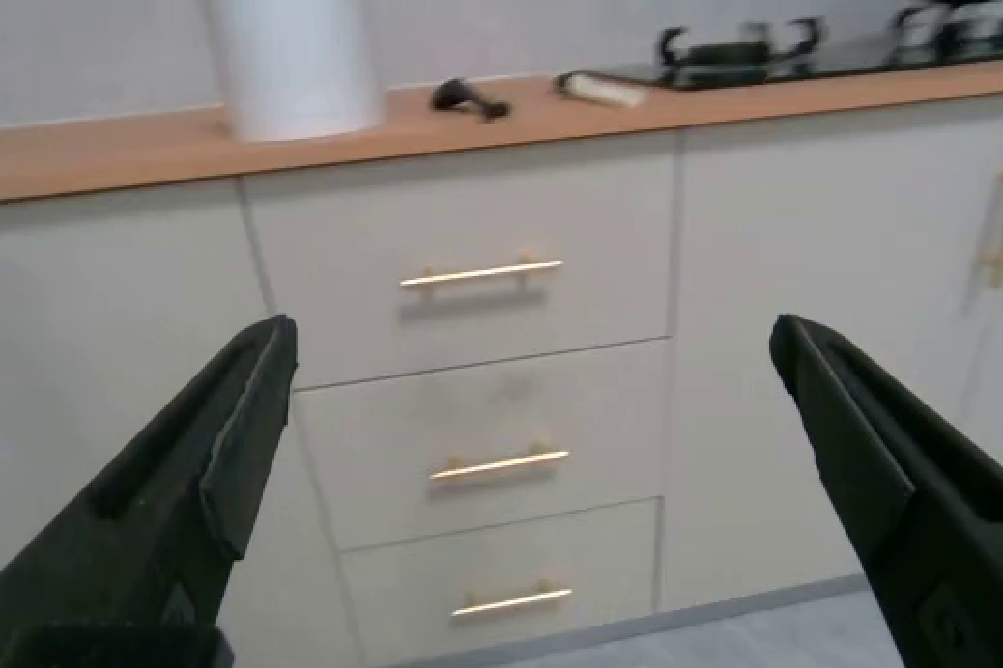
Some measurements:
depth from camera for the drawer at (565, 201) 24.9 in.
